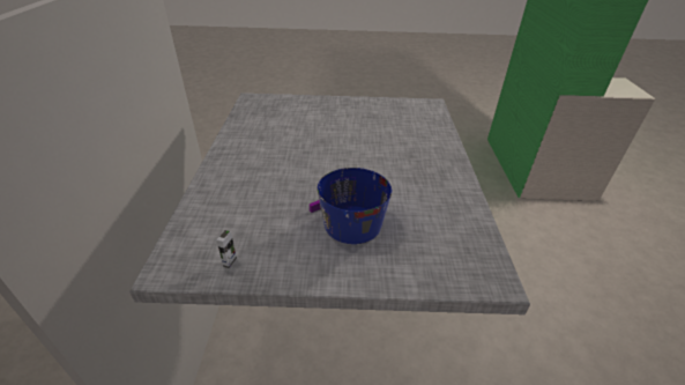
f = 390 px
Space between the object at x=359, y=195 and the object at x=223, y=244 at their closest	152 mm
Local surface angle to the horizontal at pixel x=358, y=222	82°
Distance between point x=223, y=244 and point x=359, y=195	273 mm
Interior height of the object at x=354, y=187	81 mm
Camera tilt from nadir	53°
